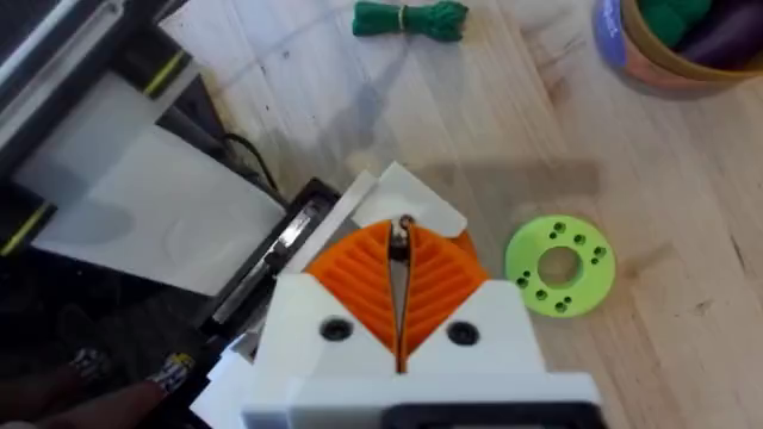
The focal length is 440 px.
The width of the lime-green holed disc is 9 cm.
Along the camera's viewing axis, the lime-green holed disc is 39 cm out.
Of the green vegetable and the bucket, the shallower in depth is the bucket.
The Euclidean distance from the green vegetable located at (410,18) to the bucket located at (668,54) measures 20 cm.
